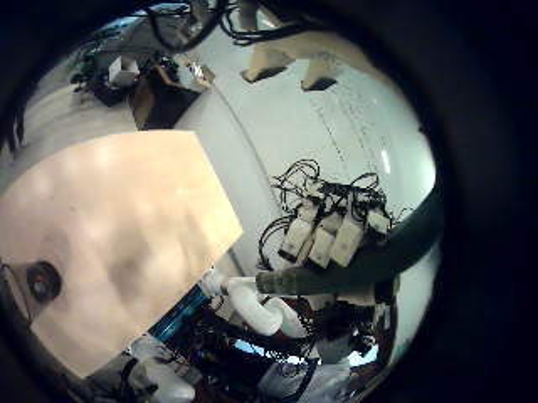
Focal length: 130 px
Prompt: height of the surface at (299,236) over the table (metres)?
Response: about 0.469 m

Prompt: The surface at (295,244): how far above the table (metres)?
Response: about 0.464 m

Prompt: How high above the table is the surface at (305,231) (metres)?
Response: about 0.475 m

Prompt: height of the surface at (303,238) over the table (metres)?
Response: about 0.472 m

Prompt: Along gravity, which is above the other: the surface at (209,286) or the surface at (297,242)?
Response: the surface at (297,242)

